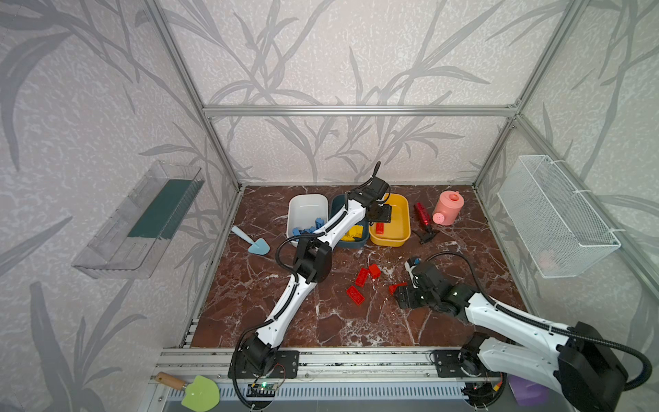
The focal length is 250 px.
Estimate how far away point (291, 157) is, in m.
1.156
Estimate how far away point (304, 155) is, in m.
1.150
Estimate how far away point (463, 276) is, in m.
0.938
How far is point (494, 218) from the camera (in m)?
1.155
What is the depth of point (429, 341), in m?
0.793
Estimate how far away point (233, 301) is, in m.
0.873
